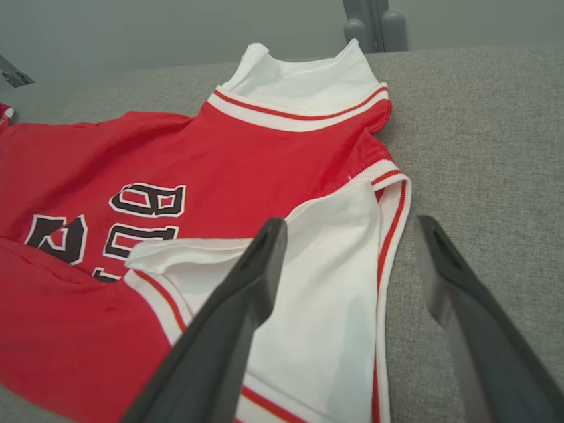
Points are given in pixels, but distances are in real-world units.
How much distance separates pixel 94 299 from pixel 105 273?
0.017 m

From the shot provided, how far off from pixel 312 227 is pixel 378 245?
3.5 cm

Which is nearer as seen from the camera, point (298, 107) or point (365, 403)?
point (365, 403)

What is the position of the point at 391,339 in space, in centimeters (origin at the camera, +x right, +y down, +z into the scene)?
(4.9, 5.8, 14.5)

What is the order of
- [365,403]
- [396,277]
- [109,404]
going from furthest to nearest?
[109,404] → [396,277] → [365,403]

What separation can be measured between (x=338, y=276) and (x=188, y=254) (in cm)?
8.4

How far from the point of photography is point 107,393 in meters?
0.185

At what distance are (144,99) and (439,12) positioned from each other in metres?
0.402

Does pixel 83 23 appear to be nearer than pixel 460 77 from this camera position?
No

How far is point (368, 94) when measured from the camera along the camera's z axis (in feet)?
0.684

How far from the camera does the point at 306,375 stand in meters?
0.147

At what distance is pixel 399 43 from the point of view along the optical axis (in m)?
0.487

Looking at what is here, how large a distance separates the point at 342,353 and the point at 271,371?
0.033 meters

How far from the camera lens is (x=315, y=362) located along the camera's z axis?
0.148 metres

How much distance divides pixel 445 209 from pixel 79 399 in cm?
21.6

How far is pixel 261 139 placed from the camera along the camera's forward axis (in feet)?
0.759

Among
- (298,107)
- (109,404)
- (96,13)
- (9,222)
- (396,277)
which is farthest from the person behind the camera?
(96,13)

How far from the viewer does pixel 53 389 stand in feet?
0.653

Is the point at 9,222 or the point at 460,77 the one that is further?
the point at 9,222

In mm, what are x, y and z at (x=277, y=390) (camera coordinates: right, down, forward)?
(-2, 77, 147)

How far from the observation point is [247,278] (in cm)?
8.3

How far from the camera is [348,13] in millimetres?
477

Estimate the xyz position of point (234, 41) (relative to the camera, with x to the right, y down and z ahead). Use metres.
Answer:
(-0.083, -0.301, 0.592)
